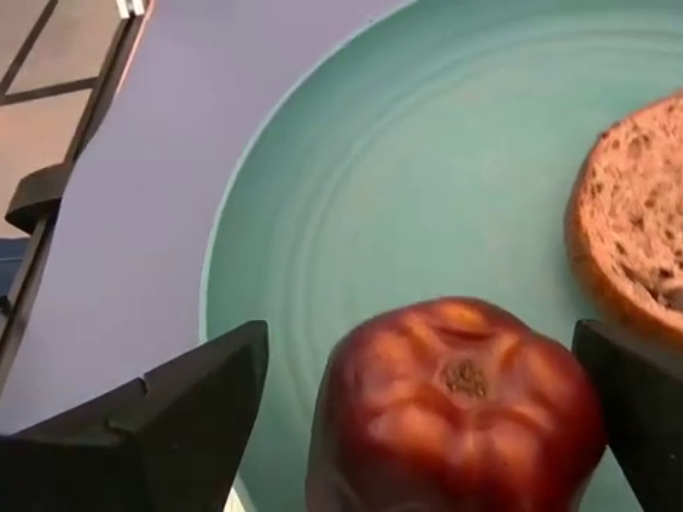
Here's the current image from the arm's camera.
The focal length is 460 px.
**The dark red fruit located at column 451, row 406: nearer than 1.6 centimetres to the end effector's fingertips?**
No

